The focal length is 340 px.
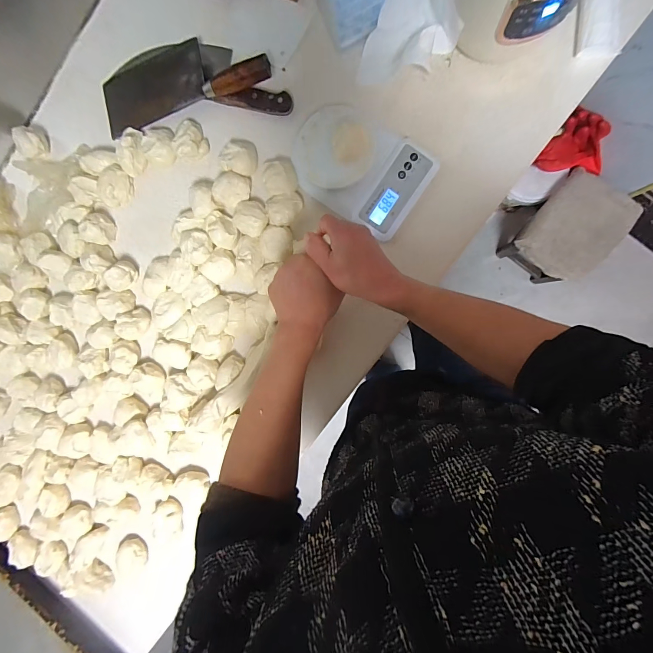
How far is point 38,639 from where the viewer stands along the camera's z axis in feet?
2.088

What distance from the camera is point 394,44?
50.9cm

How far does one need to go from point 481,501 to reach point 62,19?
34.73 inches

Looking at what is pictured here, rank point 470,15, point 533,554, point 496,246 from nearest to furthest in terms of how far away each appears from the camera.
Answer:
point 533,554, point 470,15, point 496,246

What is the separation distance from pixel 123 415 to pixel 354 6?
70.5 centimetres

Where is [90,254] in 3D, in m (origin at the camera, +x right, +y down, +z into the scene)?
(-0.388, -0.119, 0.553)

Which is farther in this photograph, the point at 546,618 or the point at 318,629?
the point at 318,629

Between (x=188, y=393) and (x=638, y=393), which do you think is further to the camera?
(x=188, y=393)

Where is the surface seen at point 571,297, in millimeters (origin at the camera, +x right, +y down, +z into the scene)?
(1030, -123, 1415)

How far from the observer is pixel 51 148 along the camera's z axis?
584 millimetres

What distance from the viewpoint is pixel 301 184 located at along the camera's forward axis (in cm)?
52.5

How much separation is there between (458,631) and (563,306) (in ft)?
5.402

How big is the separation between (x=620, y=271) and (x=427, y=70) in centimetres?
126.6

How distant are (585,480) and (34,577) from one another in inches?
34.38

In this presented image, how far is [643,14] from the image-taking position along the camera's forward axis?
46.6 cm

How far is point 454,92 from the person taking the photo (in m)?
0.522

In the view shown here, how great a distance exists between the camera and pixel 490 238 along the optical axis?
1262 mm

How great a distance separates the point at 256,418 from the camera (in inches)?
13.26

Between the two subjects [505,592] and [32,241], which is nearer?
[505,592]

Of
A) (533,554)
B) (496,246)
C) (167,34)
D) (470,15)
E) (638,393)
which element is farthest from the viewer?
(496,246)

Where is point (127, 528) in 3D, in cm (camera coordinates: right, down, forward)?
(-35.6, 36.1, 60.3)

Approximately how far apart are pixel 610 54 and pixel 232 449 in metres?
0.726

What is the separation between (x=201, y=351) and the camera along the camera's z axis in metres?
0.550
